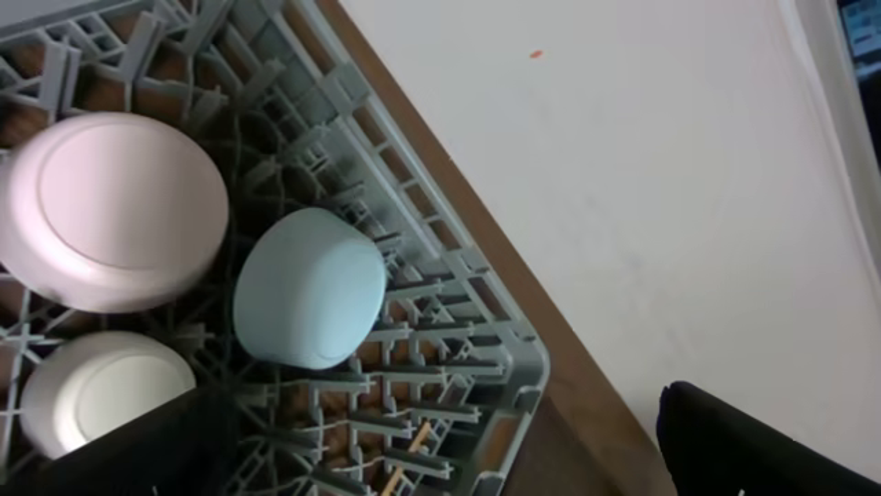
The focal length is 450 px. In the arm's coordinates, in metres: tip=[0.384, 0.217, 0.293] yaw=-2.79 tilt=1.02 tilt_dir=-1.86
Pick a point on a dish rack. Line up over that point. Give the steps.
Dish rack: at (402, 422)
Spot straight below the gripper: (138, 388)
Offset right in the picture ~ 0.175 m
Offset up in the picture ~ -0.025 m
Picture right, in the arm's axes = (cos(yaw), sin(yaw)) = (cos(-2.79), sin(-2.79)) = (-0.939, -0.344)
Picture up, in the arm's axes = (-sin(yaw), cos(yaw)) = (0.344, -0.939)
Move = offset right * picture right + offset up * picture up = 0.175 * (-0.939, -0.344) + (-0.025) * (0.344, -0.939) = (-0.173, -0.037) m
Target = tip + move = (0.384, 0.217) + (-0.173, -0.037) = (0.211, 0.180) m
Length of the move = sqrt((-0.173)**2 + (-0.037)**2) = 0.177 m
Lined up already (within 0.02 m)? 0.177 >= 0.02, so no
